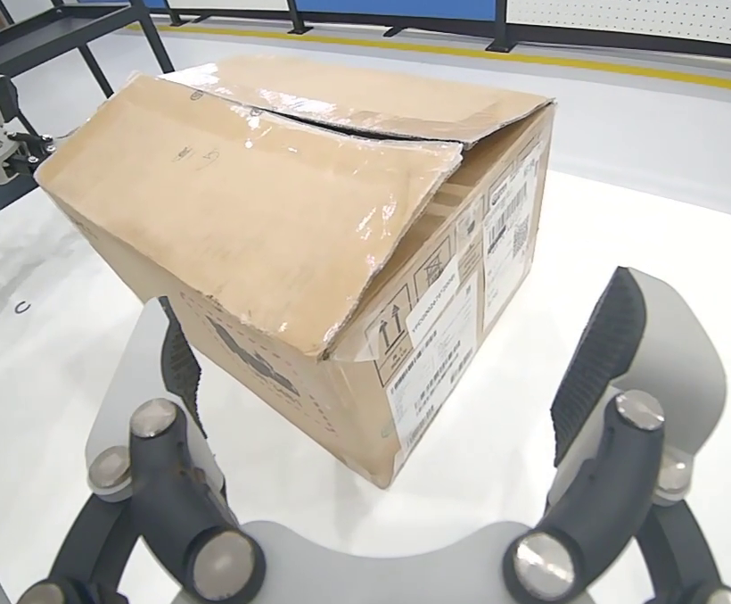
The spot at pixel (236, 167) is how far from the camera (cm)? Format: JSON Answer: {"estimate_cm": 25.0}
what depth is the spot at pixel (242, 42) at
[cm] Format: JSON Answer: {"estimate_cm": 282.0}
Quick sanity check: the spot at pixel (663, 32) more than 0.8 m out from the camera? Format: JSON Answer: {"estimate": true}
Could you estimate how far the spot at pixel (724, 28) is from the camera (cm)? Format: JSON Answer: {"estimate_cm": 160.4}
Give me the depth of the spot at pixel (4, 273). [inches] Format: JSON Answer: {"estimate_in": 21.2}
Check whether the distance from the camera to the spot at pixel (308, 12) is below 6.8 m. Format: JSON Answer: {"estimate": true}
